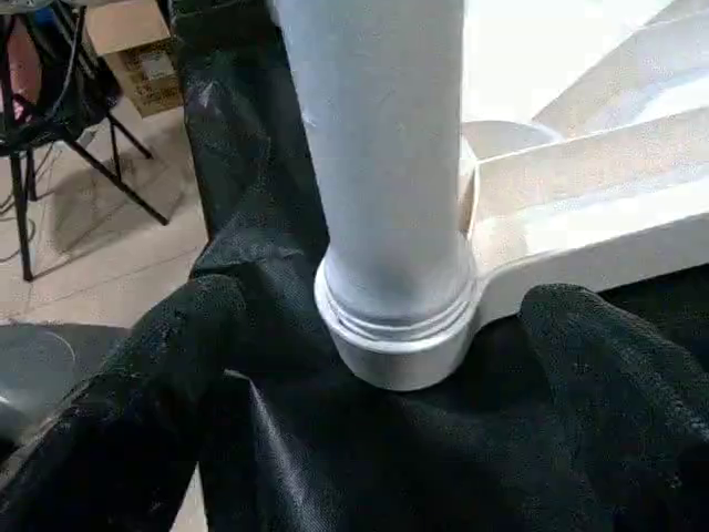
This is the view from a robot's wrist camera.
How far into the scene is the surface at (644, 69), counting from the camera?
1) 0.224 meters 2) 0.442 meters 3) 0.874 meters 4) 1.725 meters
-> 1
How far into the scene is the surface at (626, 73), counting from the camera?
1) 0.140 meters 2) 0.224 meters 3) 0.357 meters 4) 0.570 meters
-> 2
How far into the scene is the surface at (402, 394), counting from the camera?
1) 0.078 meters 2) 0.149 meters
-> 2
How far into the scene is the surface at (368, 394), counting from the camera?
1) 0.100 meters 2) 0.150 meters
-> 2
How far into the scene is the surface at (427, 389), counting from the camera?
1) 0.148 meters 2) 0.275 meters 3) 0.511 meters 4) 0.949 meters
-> 1
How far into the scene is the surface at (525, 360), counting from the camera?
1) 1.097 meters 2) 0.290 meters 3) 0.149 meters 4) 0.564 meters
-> 3
